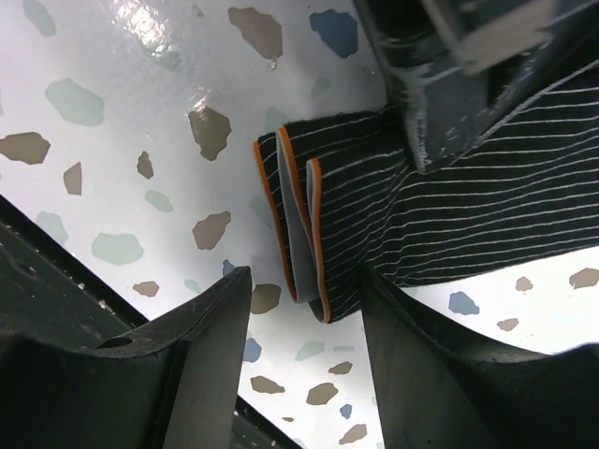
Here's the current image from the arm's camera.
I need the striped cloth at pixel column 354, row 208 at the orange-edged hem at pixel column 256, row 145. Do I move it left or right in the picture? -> left
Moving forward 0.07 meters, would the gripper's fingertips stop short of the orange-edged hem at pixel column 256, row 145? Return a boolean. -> false
